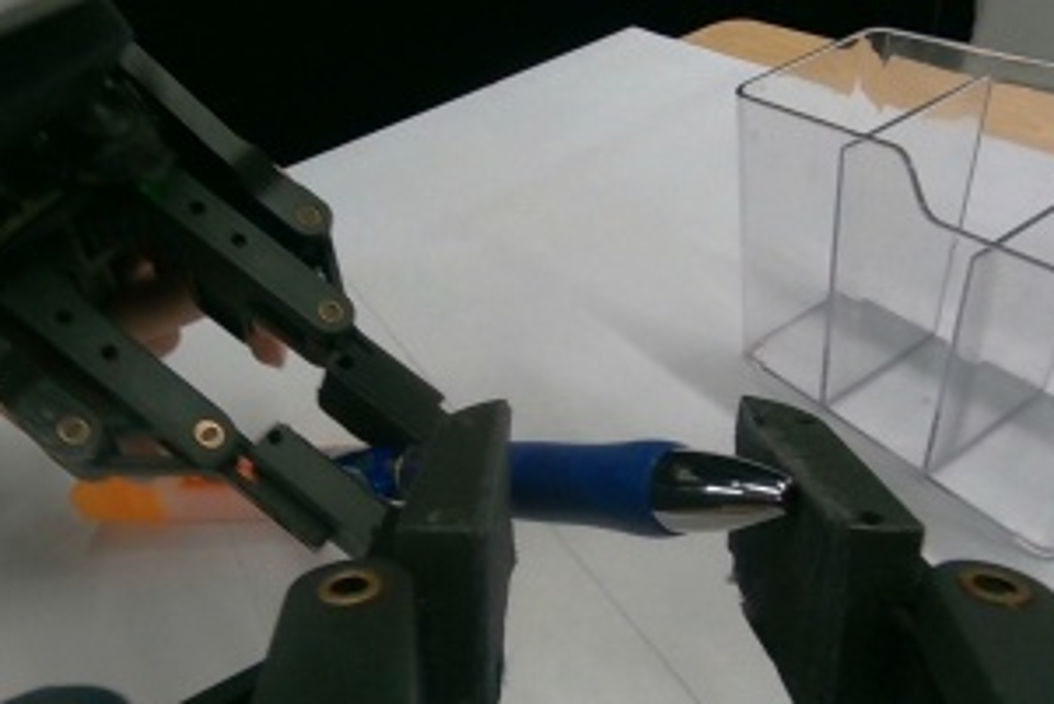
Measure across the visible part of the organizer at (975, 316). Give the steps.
Real size ~ 12.1 cm
Edges: (953, 492), (1041, 63)
Size in pixels = sqrt((1041 - 953)**2 + (492 - 63)**2) = 438 px
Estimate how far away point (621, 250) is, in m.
0.358
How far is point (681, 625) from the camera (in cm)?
21.3
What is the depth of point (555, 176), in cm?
42.1
